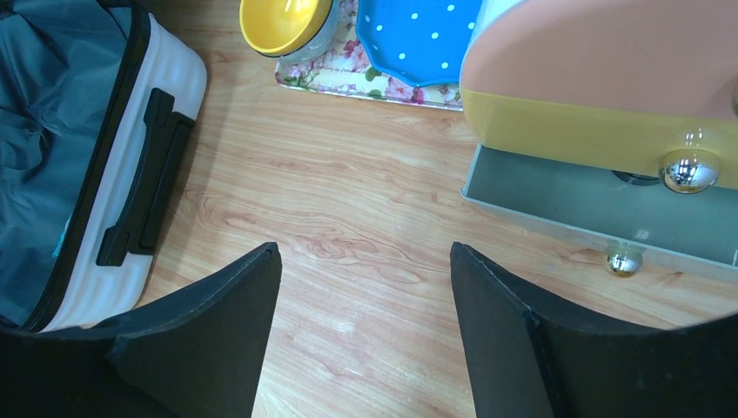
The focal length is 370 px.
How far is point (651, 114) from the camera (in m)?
0.16
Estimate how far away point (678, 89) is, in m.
0.14
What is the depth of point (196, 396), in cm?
7.7
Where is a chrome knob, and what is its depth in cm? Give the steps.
Pixel: (688, 170)
Opposite edges: (690, 149), (690, 193)
Apparent size = 193 − 149 = 44 px
Physical size ≈ 2.1 cm
Depth = focal length × physical size ÷ apparent size = 370 × 2.1 ÷ 44 = 17.7 cm
